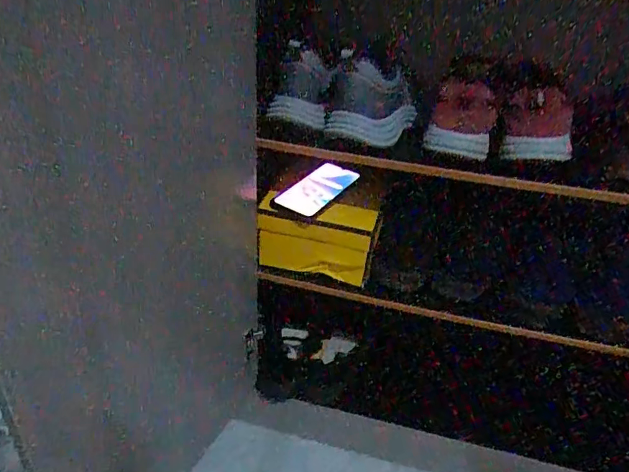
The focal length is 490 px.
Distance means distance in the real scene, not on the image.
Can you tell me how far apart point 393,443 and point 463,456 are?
11.5 centimetres

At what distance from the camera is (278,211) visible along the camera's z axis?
760 millimetres

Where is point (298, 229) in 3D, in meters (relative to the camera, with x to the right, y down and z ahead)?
(-0.025, -0.010, 0.738)

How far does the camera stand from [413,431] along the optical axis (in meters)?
0.845

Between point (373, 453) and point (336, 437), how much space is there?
0.222 feet

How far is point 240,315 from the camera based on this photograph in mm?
829

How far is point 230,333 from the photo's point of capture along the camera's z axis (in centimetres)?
84.0

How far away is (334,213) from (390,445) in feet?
1.374

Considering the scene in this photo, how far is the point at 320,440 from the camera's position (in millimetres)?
853

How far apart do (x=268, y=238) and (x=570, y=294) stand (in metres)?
0.467

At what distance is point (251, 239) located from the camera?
30.35 inches

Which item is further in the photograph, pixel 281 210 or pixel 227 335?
pixel 227 335

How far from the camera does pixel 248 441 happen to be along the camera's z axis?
850 mm

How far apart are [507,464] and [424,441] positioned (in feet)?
0.440

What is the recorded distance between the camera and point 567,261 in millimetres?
713

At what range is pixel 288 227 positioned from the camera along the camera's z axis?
73.5 centimetres

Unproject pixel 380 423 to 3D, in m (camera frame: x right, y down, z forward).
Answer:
(0.116, 0.327, 0.853)

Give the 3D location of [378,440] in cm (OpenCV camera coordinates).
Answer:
(11.1, 35.3, 84.5)

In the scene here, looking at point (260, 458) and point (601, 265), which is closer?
point (601, 265)

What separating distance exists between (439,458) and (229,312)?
430 mm

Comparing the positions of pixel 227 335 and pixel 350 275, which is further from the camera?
pixel 227 335
